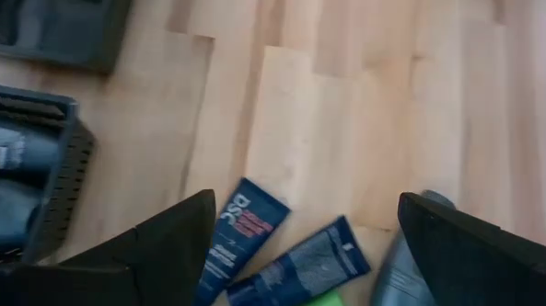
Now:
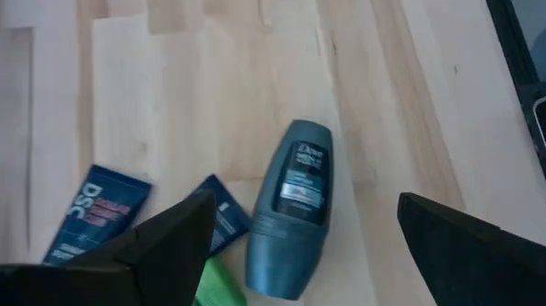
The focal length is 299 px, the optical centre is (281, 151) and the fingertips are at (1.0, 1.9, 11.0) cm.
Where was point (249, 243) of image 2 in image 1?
[379, 290]
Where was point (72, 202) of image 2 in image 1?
[224, 207]
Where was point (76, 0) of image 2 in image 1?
[255, 23]
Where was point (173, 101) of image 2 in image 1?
[321, 139]
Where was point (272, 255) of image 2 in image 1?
[398, 305]
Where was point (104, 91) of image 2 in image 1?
[264, 113]
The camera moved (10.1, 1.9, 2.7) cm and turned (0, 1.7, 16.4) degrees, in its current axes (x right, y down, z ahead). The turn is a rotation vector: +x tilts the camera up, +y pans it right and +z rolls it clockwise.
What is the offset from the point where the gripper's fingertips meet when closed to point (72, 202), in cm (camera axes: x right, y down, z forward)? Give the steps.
Match in image 1: (224, 207)
Lens distortion: small
With the camera's turn undone = (224, 207) rotated by (0, -1.7, -16.4) degrees = (233, 222)
Parallax in x = 233 − 72 = 161 px
Pixels from centre = 233 − 281 = -48 px
Depth = (focal length × move right − pixels from centre × move ahead) ÷ parallax = (299 × 10.1 − (-48) × 2.7) ÷ 161 = (3019.9 − (-129.6)) ÷ 161 = 3149.5 ÷ 161 = 19.6 cm
Right of the camera ≈ -13.9 cm
Down from the camera ≈ 3.4 cm
From the fingertips = (right, down, depth) − fingertips = (-13.9, 3.4, 19.6) − (1.0, 1.9, 11.0) = (-14.9, 1.5, 8.6) cm
Between the fingers? no
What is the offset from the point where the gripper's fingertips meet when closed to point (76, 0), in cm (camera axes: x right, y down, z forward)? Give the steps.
Match in image 1: (255, 23)
Lens distortion: small
With the camera's turn undone = (255, 23) rotated by (0, -1.7, -16.4) degrees = (211, 36)
Parallax in x = 211 − 76 = 135 px
Pixels from centre = 211 − 281 = -70 px
Depth = (focal length × move right − pixels from centre × move ahead) ÷ parallax = (299 × 10.1 − (-70) × 2.7) ÷ 135 = (3019.9 − (-189)) ÷ 135 = 3208.9 ÷ 135 = 23.8 cm
Right of the camera ≈ -16.5 cm
Down from the camera ≈ -12.2 cm
From the fingertips = (right, down, depth) − fingertips = (-16.5, -12.2, 23.8) − (1.0, 1.9, 11.0) = (-17.5, -14.1, 12.8) cm
Between the fingers? no
